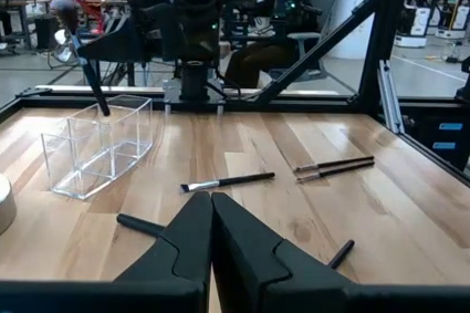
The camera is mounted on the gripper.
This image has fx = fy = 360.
What is the projected distance from the fingertips to the box at column 97, row 146 along the approach direction? In metres, please. Digits only. 0.403
Left or right of the gripper: the box at column 97, row 146? left
